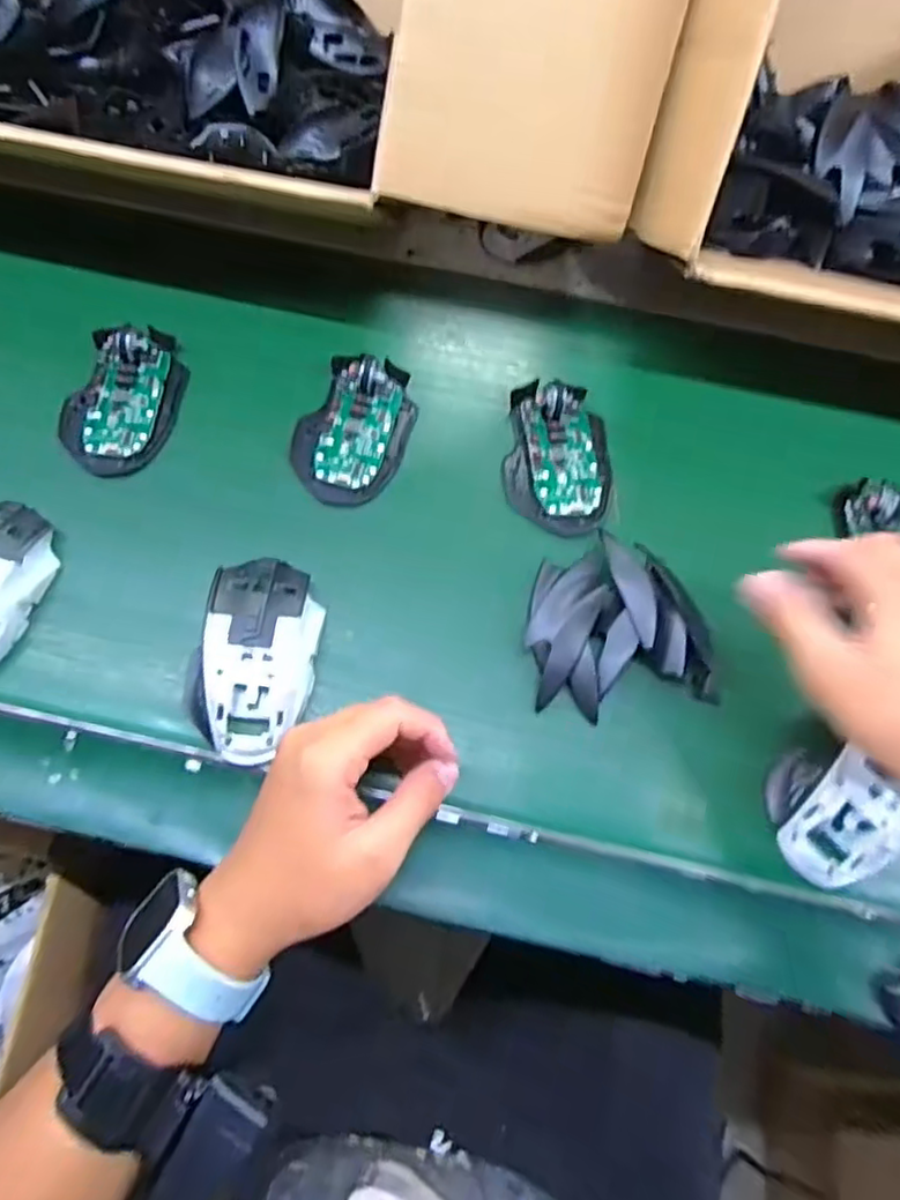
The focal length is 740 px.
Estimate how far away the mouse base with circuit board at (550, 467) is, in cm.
51.1
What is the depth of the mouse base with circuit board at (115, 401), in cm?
50.7
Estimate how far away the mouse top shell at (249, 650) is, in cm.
42.4
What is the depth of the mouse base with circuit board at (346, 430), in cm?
50.8
